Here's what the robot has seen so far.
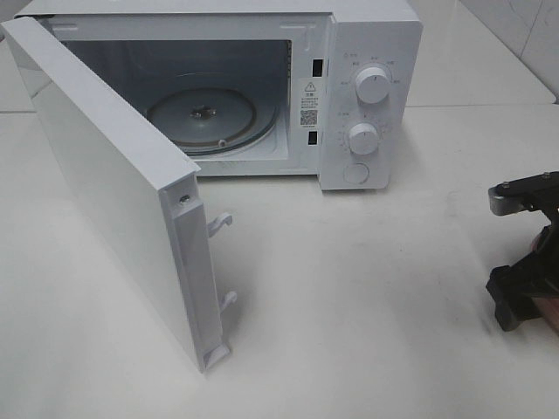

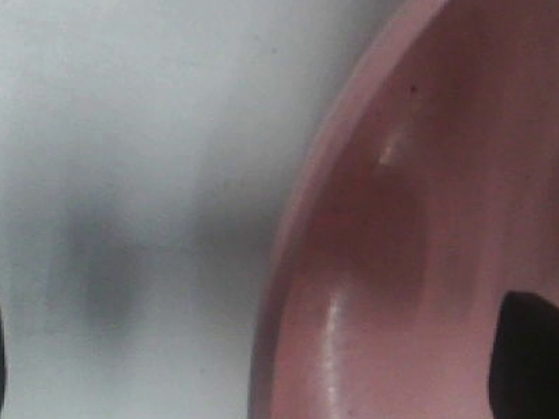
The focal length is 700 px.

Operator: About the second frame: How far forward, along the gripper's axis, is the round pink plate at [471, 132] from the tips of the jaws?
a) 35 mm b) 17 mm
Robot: b) 17 mm
